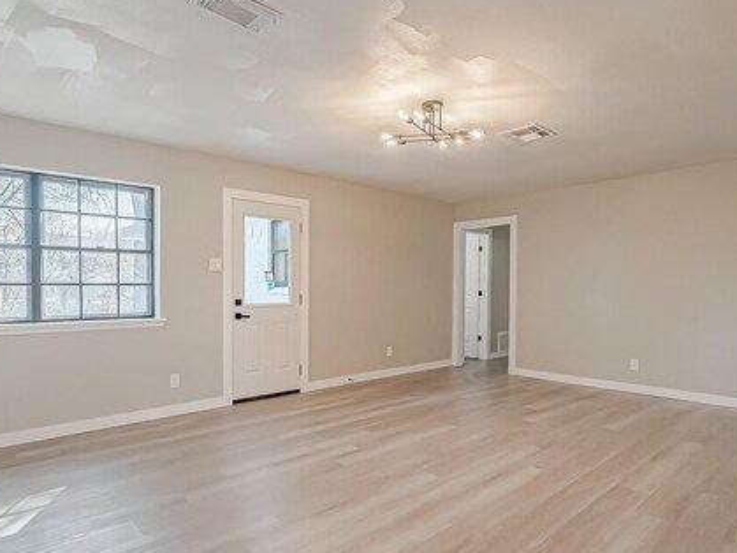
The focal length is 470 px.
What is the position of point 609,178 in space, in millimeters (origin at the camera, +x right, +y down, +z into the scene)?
(2817, -1144, 5788)

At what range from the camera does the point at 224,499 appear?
264cm

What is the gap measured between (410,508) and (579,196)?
483 centimetres

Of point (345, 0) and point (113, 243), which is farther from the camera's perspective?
point (113, 243)

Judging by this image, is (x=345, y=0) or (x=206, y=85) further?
(x=206, y=85)

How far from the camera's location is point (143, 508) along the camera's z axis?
98.3 inches

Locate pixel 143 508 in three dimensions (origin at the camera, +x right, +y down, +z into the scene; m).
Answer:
(-1.24, 1.27, 2.50)

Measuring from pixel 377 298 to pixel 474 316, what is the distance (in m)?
2.62

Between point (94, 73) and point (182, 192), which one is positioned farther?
point (182, 192)

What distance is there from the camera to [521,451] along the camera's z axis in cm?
354

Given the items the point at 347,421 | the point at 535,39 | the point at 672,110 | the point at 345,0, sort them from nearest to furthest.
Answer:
1. the point at 345,0
2. the point at 535,39
3. the point at 672,110
4. the point at 347,421

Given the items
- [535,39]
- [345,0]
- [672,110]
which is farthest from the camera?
[672,110]

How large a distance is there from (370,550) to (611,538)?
1.18 m

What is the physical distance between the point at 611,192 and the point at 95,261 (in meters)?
5.65

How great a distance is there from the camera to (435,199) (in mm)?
6999

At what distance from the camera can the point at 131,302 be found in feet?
13.7

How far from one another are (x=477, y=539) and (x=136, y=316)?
3387mm

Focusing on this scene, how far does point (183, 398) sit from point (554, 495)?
3249mm

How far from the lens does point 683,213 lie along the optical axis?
5.34 meters

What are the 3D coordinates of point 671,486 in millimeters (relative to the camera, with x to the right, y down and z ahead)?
(1835, 1286, 2989)

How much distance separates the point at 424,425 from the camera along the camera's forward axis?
13.7 feet

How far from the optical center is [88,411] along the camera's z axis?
3800 mm

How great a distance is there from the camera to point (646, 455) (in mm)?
3535
